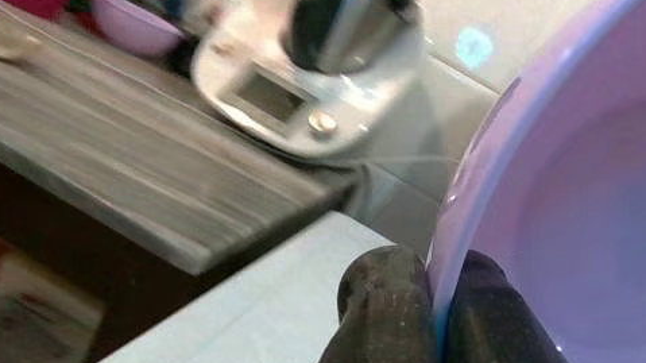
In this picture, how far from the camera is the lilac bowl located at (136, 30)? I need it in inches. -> 35.5 in
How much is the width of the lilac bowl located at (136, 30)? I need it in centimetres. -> 7.4 cm
